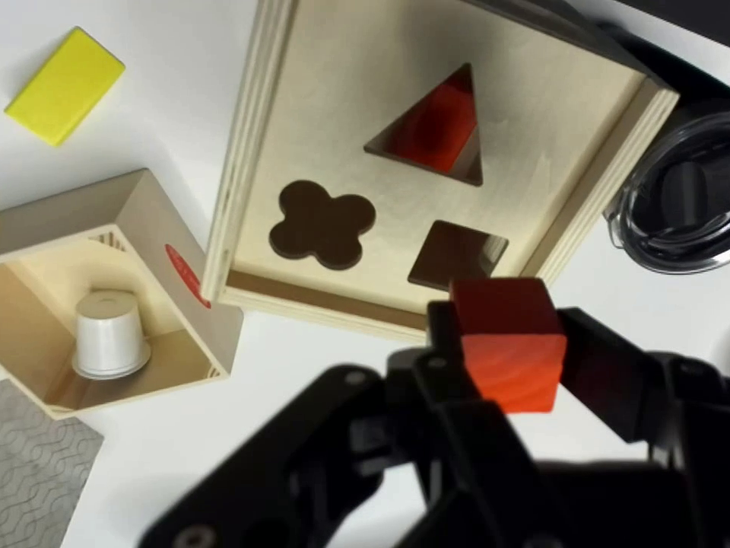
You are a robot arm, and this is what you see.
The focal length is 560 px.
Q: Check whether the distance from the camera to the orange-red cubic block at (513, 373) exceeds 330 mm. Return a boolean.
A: False
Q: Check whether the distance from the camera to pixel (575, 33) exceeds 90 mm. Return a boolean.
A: True
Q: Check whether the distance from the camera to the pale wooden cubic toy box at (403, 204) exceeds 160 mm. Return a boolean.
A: True
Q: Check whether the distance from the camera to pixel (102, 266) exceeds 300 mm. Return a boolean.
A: True
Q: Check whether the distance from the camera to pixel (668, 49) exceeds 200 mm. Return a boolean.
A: True
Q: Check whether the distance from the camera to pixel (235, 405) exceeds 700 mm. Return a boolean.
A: False
